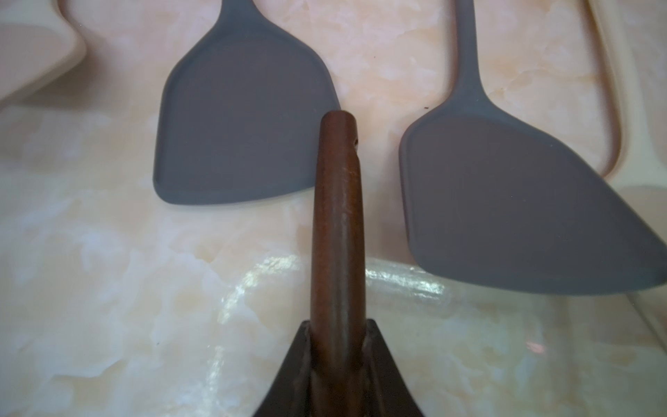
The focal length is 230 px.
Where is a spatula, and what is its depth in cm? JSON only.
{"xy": [499, 230], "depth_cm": 11.6}
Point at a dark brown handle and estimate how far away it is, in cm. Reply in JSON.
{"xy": [341, 381], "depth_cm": 7.2}
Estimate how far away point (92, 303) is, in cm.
10.4
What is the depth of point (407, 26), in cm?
14.7
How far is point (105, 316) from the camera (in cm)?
10.3
